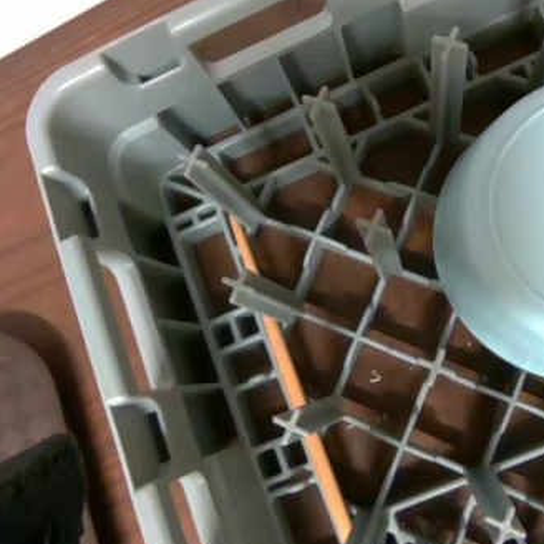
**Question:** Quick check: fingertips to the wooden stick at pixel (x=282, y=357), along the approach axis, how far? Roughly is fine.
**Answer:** 6 inches from the fingertips.

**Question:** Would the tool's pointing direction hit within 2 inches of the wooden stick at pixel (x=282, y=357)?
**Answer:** no

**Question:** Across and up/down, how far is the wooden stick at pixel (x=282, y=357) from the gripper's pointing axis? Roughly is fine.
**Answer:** You'd move 1 inch to the left and 3 inches down.

